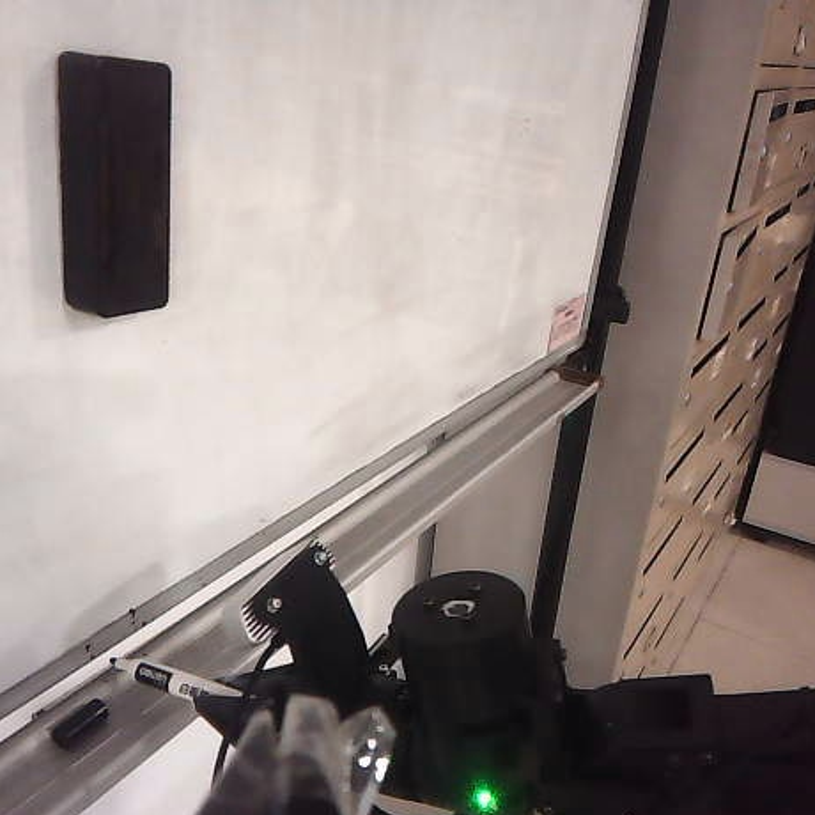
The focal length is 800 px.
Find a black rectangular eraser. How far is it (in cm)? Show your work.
Location: (114, 183)
Edge pixels: (114, 57), (114, 316)
Size in the image = 316 - 57 = 259 px
Real size ≈ 12.3 cm
Distance from the camera = focal length · real size / size in the image = 800 · 12.3 / 259 = 38.0 cm
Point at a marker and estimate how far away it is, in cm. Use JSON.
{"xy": [165, 679], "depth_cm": 50.5}
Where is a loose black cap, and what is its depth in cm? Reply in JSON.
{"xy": [78, 720], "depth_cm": 49.4}
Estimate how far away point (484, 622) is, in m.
0.357
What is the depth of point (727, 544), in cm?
234.3
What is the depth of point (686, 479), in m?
1.475
